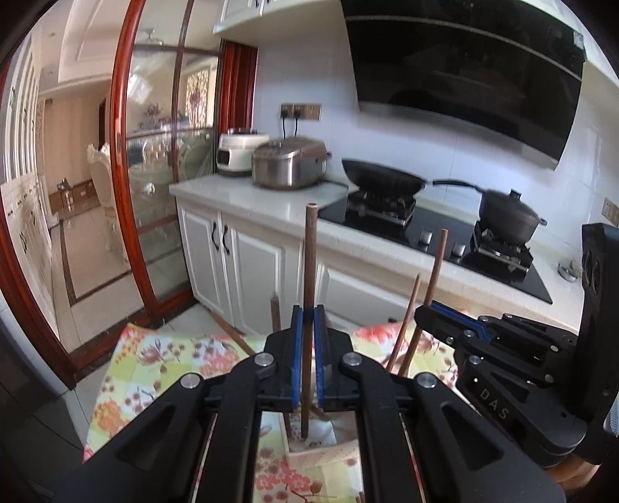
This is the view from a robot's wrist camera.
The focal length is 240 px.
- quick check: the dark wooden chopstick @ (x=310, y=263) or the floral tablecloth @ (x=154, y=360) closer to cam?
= dark wooden chopstick
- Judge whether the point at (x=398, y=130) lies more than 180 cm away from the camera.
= no
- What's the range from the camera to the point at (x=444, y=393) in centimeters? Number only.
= 5.8
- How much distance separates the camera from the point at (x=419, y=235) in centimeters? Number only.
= 66.8
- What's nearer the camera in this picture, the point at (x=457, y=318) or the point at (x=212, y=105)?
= point at (x=457, y=318)
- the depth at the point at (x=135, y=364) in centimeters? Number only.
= 31.3
